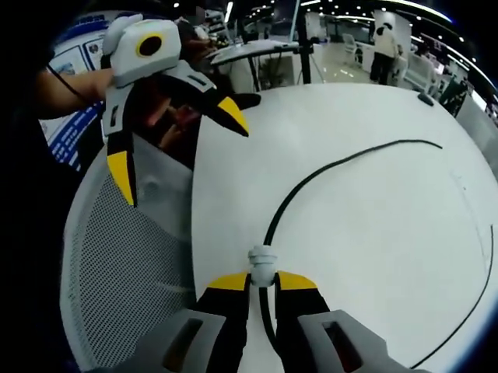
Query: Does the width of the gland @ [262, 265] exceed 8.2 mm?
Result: Yep
